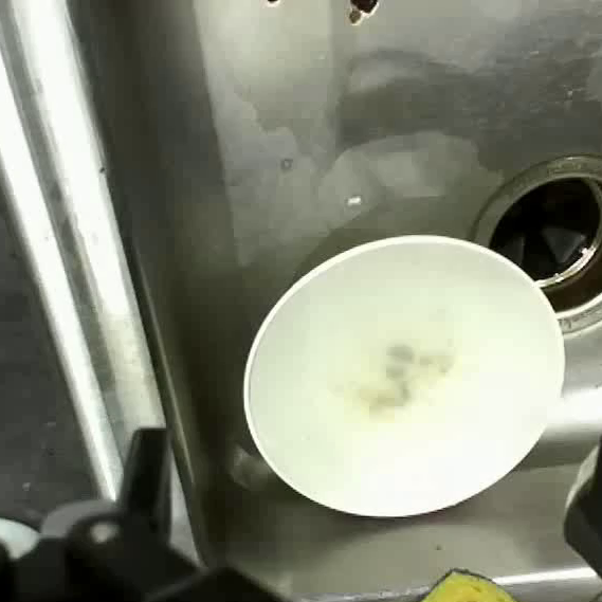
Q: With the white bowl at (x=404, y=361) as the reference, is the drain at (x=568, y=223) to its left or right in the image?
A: Right.
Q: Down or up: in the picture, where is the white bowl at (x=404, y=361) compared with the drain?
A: Down.
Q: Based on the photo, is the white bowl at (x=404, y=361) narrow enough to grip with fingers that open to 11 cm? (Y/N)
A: N.
